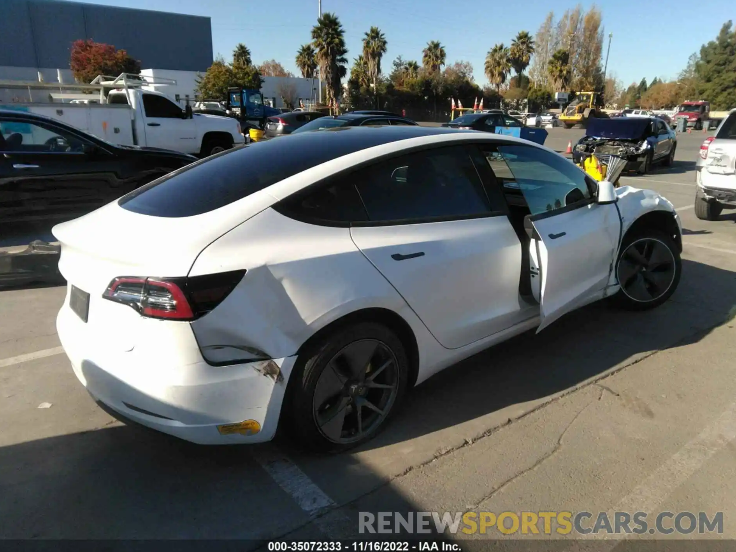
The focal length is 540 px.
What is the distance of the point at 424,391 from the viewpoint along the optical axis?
3537 mm

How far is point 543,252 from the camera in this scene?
11.1 ft

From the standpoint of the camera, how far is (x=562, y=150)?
901 inches

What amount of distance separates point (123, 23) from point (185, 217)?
68157 mm

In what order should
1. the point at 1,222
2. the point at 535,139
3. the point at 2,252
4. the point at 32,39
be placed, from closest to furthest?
the point at 2,252
the point at 1,222
the point at 535,139
the point at 32,39

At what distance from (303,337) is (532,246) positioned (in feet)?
5.60

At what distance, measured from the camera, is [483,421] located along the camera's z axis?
3.19 meters

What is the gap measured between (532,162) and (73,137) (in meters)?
5.84

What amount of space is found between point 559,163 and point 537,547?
9.01 feet

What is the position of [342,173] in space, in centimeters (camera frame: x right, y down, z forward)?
(-13, -54, 281)

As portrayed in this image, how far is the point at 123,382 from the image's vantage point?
2407 millimetres

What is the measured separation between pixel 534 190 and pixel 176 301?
109 inches

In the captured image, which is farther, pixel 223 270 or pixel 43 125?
pixel 43 125

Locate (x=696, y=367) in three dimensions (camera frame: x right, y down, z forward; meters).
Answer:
(2.37, 0.66, 3.89)

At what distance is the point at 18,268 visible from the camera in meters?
5.41

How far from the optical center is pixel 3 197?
644cm

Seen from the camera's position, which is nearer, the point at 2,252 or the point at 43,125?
the point at 2,252

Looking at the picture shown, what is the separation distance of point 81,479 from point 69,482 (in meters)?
0.05

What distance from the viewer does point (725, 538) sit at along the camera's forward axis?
7.68ft

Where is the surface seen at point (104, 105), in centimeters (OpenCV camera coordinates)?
(-567, -367, 1158)

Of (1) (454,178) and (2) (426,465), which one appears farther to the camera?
(1) (454,178)

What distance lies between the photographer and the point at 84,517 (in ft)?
7.80

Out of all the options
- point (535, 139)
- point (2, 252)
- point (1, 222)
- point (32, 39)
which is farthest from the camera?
point (32, 39)
